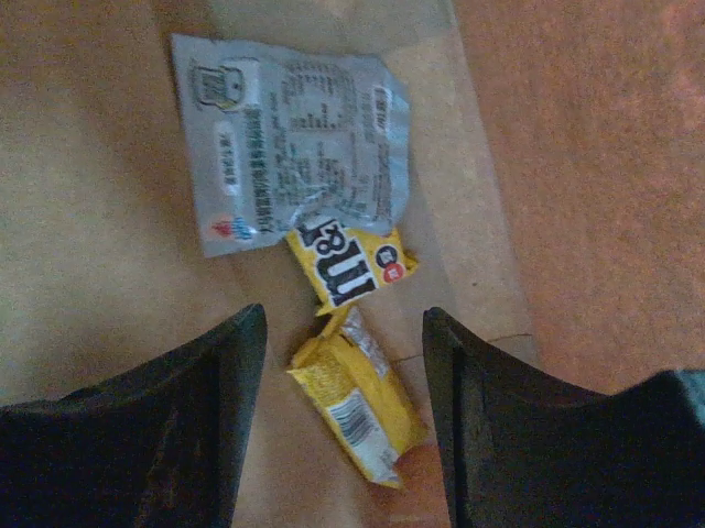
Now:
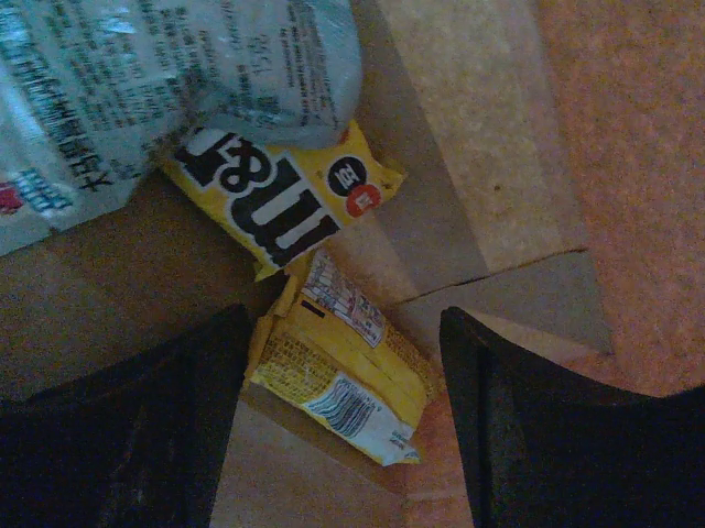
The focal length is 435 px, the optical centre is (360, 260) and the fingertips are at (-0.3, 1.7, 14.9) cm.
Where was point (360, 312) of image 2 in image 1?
[374, 352]
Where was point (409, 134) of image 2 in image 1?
[424, 242]
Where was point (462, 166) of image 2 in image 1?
[453, 266]
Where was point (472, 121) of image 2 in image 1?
[462, 240]
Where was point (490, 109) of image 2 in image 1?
[473, 235]
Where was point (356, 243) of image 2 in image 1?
[379, 307]
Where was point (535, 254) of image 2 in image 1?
[497, 334]
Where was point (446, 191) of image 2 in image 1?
[442, 280]
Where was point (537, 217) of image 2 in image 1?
[498, 307]
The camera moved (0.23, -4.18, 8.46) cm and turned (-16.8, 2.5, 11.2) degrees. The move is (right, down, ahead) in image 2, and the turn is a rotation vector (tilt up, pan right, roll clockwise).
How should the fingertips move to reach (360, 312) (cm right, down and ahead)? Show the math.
Match in image 1: (374, 352)
Lens distortion: small
Without the rotation = (374, 352) rotated by (16.8, -2.5, -11.2) degrees = (360, 221)
Parallax in y = 221 - 312 = -91 px
Pixels from centre = 221 - 260 = -39 px
Depth = (focal length * move down - pixels from centre * move ahead) / parallax = (435 * (-4.18) - (-39) * 8.46) / (-91) = (-1818.3 - (-329.94)) / (-91) = -1488.36 / (-91) = 16.4 cm
Right of the camera = (x - centre x) * depth / focal length = (360 - 360) * 16.4 / 435 = 0.0 cm
Down from the camera = (y - centre y) * depth / focal length = (312 - 260) * 16.4 / 435 = 2.0 cm
Offset = (right, down, depth) - fingertips = (0.0, 2.0, 16.4) - (-0.3, 1.7, 14.9) = (0.3, 0.3, 1.5) cm
Would the fingertips close on that exact spot? maybe
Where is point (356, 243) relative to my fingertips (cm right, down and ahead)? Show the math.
Match in image 1: (379, 307)
Lens distortion: small
Without the rotation = (379, 307) rotated by (16.8, -2.5, -11.2) degrees = (356, 176)
Parallax in y = 176 - 243 = -67 px
Pixels from centre = 176 - 260 = -84 px
Depth = (focal length * move down - pixels from centre * move ahead) / parallax = (435 * (-4.18) - (-84) * 8.46) / (-67) = (-1818.3 - (-710.64)) / (-67) = -1107.66 / (-67) = 16.5 cm
Right of the camera = (x - centre x) * depth / focal length = (356 - 360) * 16.5 / 435 = -0.2 cm
Down from the camera = (y - centre y) * depth / focal length = (243 - 260) * 16.5 / 435 = -0.6 cm
Offset = (right, down, depth) - fingertips = (-0.2, -0.6, 16.5) - (-0.3, 1.7, 14.9) = (0.1, -2.3, 1.6) cm
Would the fingertips close on that exact spot? no
